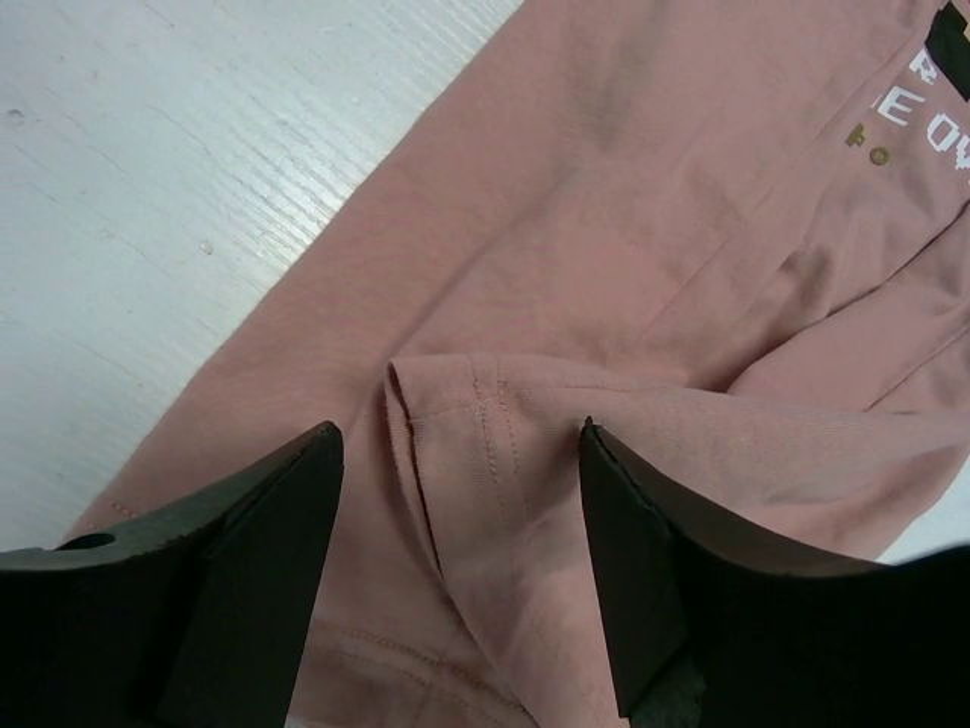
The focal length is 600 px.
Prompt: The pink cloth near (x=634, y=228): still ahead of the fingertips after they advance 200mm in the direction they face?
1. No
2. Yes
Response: 1

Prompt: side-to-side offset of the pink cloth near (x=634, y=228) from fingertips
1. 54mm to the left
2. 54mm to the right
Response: 2

